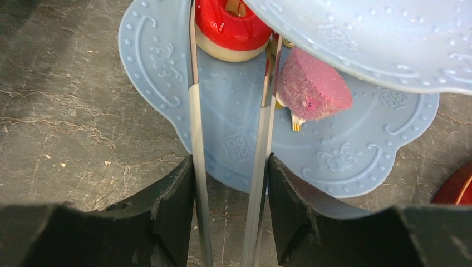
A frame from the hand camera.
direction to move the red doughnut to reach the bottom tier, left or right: right
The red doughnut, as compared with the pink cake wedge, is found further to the left in the image.
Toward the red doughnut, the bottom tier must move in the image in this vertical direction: up.
